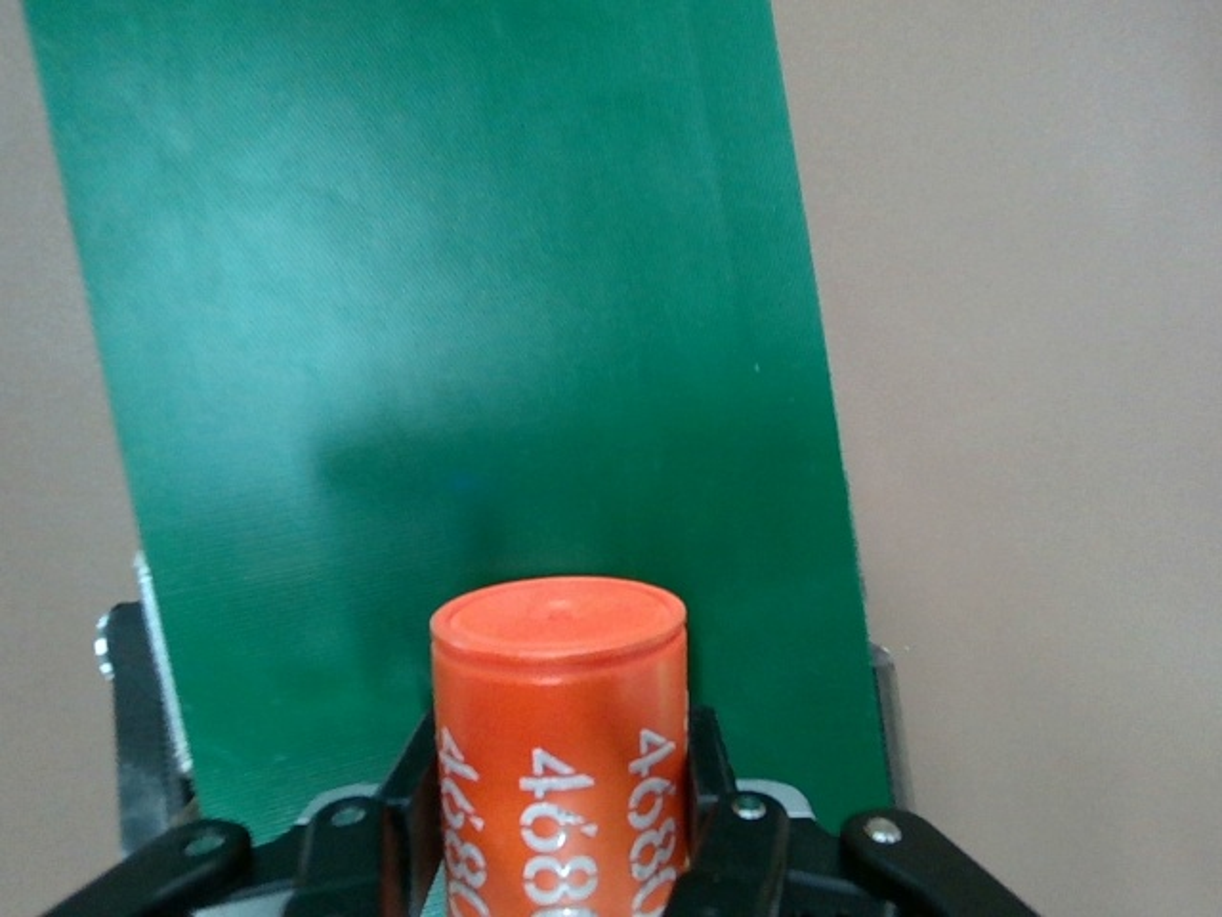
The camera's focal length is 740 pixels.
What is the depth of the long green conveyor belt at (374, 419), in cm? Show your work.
Actual size ≈ 14.9 cm
Opposite edges: (124, 457), (824, 351)
Apparent size = √((824 - 124)² + (457 - 351)²) = 708 px
Distance = focal length · actual size / apparent size = 740 · 14.9 / 708 = 15.6 cm
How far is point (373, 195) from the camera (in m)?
0.152
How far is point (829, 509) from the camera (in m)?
0.169
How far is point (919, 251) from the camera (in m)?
0.249
